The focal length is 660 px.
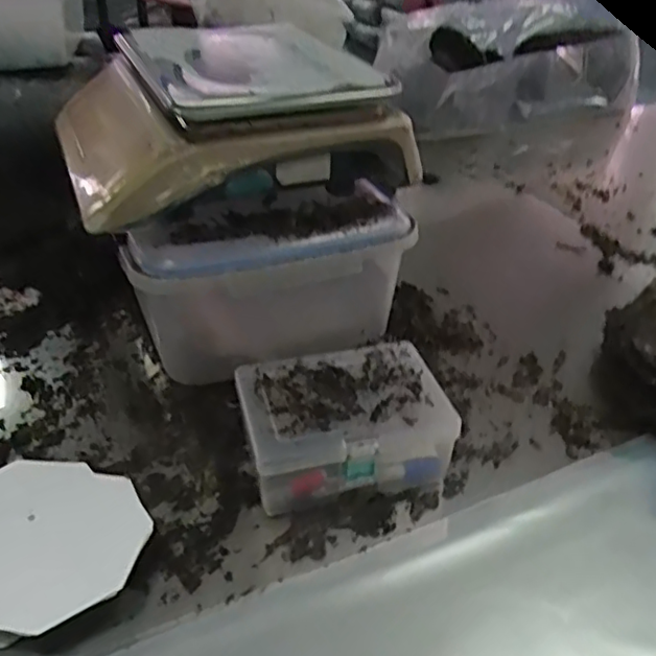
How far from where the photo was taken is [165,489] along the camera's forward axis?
0.58m

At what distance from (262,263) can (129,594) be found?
303mm

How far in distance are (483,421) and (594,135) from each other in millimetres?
1092

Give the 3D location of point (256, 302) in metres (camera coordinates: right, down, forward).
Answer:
(-0.070, -0.025, 0.644)

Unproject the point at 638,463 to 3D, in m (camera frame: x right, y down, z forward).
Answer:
(0.291, 0.127, 0.615)

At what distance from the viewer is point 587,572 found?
0.51 metres

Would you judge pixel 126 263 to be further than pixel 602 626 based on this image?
Yes

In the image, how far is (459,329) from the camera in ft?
2.61

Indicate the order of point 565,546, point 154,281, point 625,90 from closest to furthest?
point 565,546
point 154,281
point 625,90

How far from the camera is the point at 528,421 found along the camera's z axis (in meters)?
0.67

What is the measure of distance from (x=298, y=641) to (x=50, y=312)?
1.765 ft

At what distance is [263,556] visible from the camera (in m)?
0.53

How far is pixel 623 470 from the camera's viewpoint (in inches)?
23.86

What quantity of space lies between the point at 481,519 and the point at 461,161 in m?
0.98

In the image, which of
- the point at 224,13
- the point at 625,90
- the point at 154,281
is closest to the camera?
the point at 154,281

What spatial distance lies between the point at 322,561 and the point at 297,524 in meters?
0.04

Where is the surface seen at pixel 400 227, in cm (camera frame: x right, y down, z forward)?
(7.7, -10.7, 69.4)

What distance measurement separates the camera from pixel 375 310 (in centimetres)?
73.1

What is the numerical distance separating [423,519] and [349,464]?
0.09 meters

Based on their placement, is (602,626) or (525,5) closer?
(602,626)

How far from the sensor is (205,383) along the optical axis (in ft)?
2.31

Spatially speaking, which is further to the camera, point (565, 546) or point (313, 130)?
point (313, 130)

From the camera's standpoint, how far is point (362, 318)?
0.73 meters
